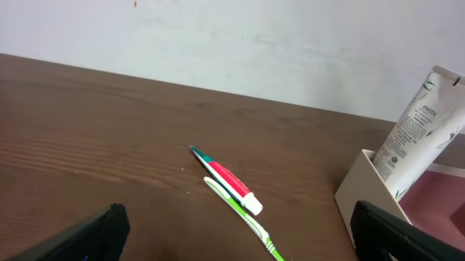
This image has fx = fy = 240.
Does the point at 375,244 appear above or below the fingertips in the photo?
below
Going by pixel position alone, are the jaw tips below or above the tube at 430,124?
below
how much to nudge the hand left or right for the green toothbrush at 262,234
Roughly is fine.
right 0.03 m
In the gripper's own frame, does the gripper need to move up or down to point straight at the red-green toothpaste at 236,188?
down
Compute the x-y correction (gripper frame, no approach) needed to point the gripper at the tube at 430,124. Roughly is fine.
right 0.21 m, down 0.03 m
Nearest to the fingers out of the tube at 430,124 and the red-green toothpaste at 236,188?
the red-green toothpaste
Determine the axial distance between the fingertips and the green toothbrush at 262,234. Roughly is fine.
around 0.12 m
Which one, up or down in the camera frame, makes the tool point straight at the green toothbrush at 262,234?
down
